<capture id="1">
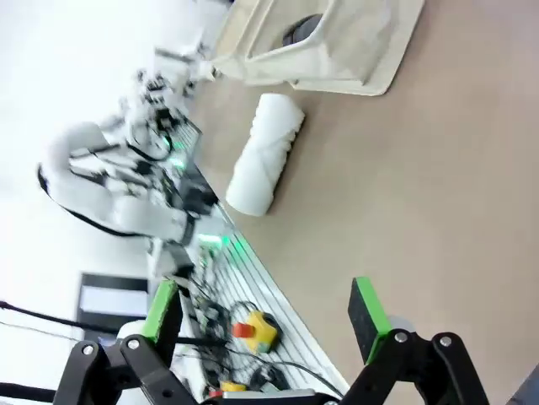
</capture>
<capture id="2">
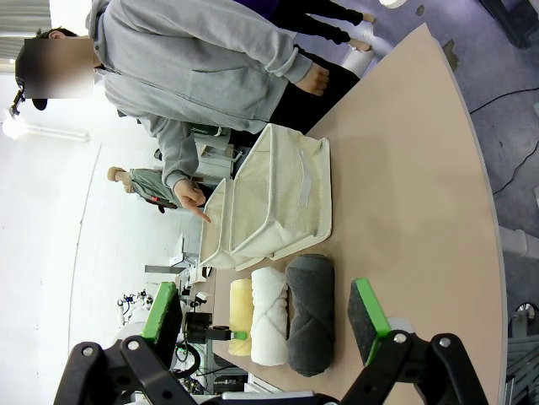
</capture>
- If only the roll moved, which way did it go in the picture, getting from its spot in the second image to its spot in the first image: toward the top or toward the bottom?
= toward the top
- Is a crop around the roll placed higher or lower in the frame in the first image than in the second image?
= higher
